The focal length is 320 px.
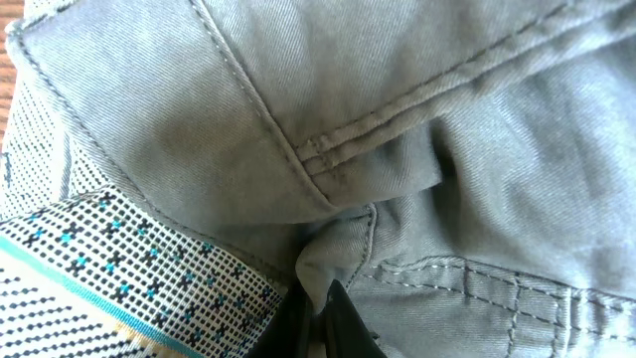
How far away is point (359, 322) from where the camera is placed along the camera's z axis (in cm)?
6.6

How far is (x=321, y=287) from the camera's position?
0.084m

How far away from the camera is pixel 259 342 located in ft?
0.194

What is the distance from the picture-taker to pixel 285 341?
0.059 meters

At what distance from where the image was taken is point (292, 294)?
3.13 inches
